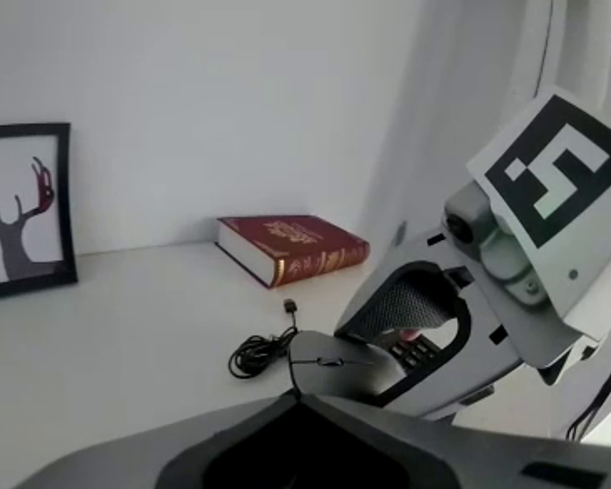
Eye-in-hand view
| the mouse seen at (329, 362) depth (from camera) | 5.5 inches. |
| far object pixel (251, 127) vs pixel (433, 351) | Pixel (251, 127). |
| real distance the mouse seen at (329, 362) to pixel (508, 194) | 5.0 inches. |
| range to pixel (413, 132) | 32.3 inches. |
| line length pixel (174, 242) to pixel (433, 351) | 17.1 inches. |
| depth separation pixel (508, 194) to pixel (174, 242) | 12.3 inches. |
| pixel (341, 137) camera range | 23.3 inches. |
